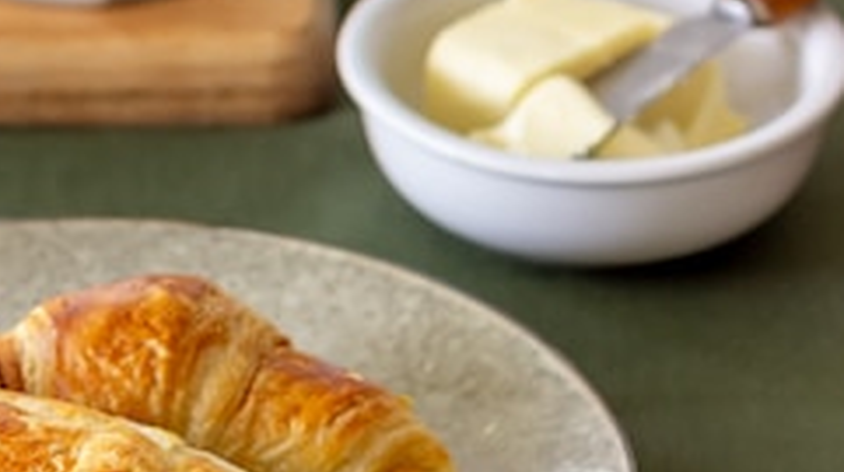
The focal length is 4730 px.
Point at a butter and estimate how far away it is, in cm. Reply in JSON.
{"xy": [548, 78], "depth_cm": 105.0}
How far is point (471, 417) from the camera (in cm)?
95.7
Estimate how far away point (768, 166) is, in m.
1.02
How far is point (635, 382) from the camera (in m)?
1.01
